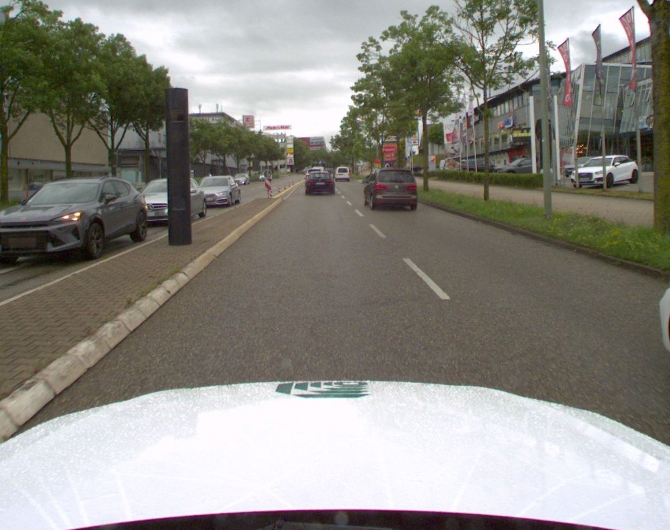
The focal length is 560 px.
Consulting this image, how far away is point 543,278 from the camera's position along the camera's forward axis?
25.9 feet

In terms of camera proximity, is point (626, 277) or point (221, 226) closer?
point (626, 277)

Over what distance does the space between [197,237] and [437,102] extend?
67.6 ft

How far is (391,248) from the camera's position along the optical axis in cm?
1090

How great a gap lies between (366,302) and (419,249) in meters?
4.40

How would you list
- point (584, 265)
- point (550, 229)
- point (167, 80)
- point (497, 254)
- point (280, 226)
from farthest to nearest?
point (167, 80)
point (280, 226)
point (550, 229)
point (497, 254)
point (584, 265)

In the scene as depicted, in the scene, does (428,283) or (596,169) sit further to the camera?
(596,169)

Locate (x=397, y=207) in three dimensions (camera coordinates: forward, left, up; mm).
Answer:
(22843, -2518, 2354)

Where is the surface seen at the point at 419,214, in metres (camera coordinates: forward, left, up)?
(19.34, -2.87, 1.77)

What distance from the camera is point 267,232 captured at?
14.0m

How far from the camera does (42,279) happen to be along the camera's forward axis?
8209mm

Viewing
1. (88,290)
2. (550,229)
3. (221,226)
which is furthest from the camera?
(221,226)

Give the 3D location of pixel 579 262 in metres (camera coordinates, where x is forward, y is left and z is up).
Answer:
(9.23, -3.88, 0.08)

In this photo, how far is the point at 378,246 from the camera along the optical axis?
1119cm

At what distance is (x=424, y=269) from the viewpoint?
8.63m

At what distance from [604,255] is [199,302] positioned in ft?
21.9

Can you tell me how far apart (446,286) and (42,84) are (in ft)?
79.5

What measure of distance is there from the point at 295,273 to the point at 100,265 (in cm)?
309

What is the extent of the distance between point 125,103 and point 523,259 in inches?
1394

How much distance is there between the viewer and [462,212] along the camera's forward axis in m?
18.8

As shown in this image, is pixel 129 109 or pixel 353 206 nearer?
pixel 353 206

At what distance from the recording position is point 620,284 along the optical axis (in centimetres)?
762

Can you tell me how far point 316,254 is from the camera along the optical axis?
33.6ft
